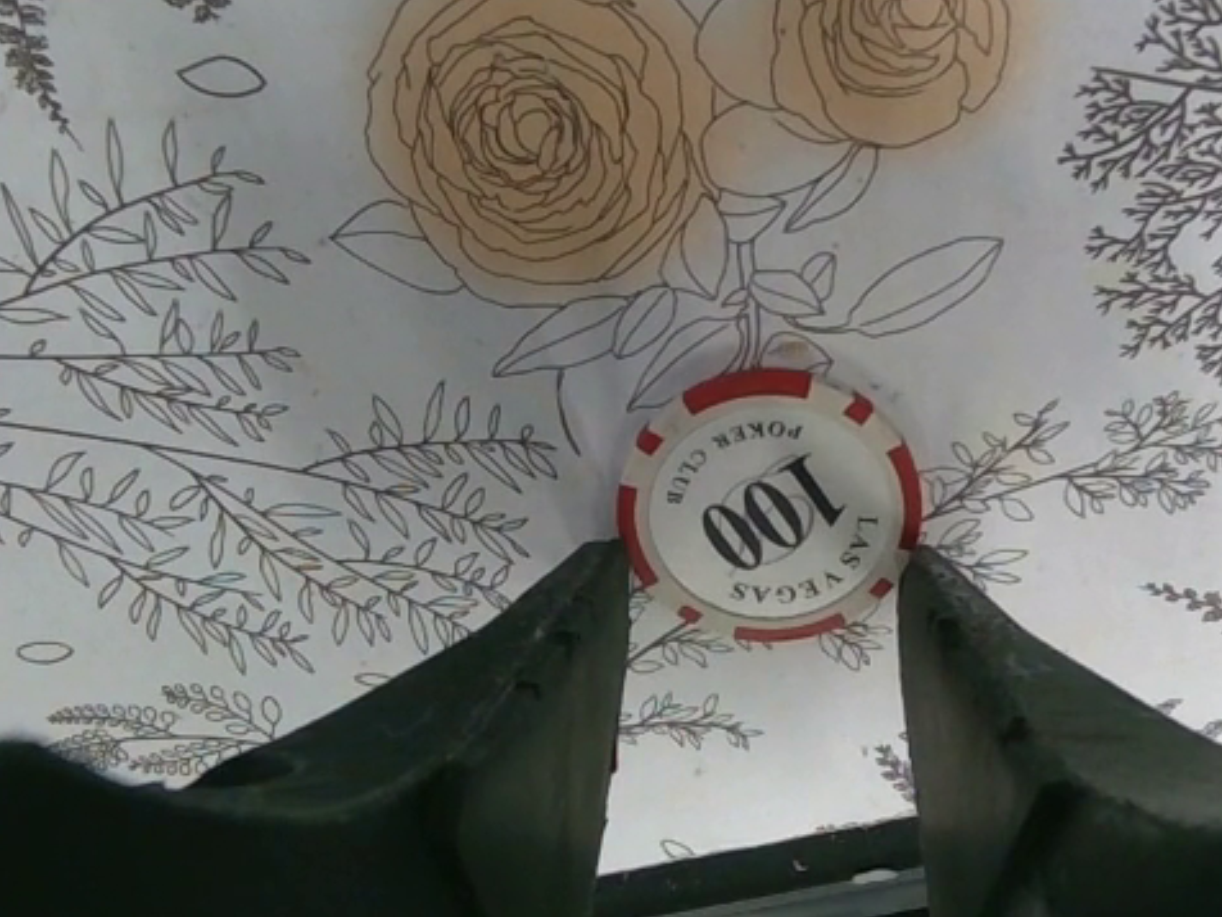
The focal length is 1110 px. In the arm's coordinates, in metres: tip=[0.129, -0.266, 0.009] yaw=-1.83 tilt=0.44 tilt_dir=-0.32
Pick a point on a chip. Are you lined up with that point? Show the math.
Chip: pixel (771, 476)
Going straight down, the gripper lands at: (756, 560)
Error right in the image: about 0.002 m
Error up in the image: about 0.013 m
Image right, in the arm's axes = (cos(yaw), sin(yaw)) = (cos(-1.83), sin(-1.83)) = (-0.256, -0.967)
Image up, in the arm's axes = (-sin(yaw), cos(yaw)) = (0.967, -0.256)
Move = error right * image right + error up * image up = 0.002 * (-0.256, -0.967) + 0.013 * (0.967, -0.256) = (0.012, -0.005) m
New position = tip + move = (0.129, -0.266) + (0.012, -0.005) = (0.141, -0.271) m
Length of the move = sqrt(0.012^2 + (-0.005)^2) = 0.013 m
Lined up (within 0.02 m)? 0.013 < 0.02, so yes
